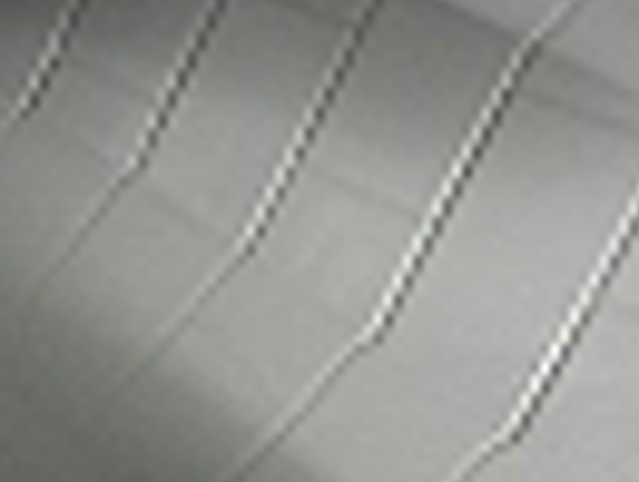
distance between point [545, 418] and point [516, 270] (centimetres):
7
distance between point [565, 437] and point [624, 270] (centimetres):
8
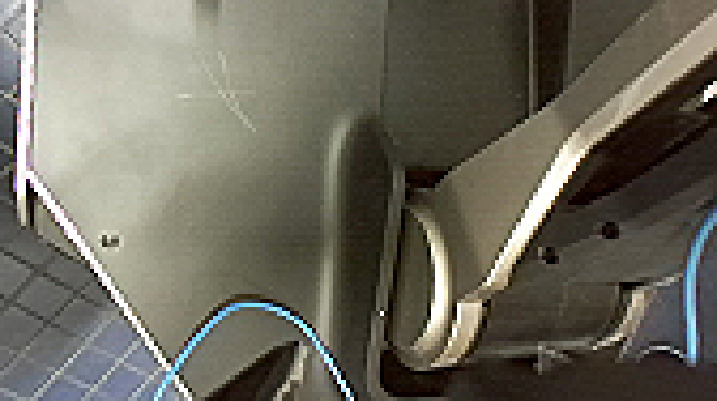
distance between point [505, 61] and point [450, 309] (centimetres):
27
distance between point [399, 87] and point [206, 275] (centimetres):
22
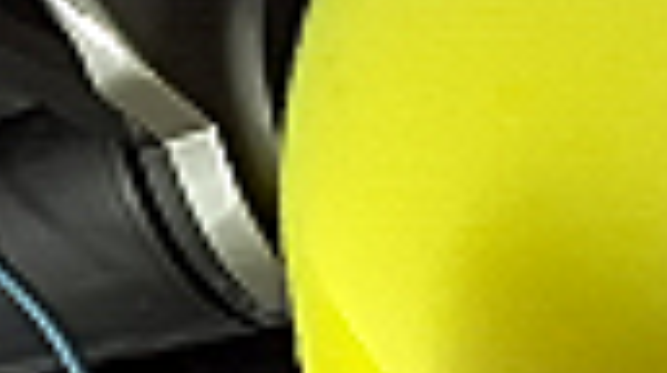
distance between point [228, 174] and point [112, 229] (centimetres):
4
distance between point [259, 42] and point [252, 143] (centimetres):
3
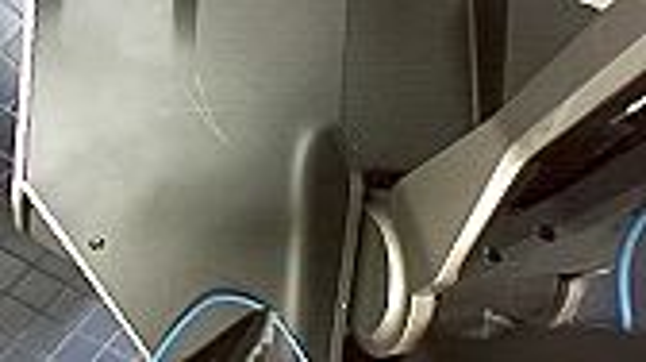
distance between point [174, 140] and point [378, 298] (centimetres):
19
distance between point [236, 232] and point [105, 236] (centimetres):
9
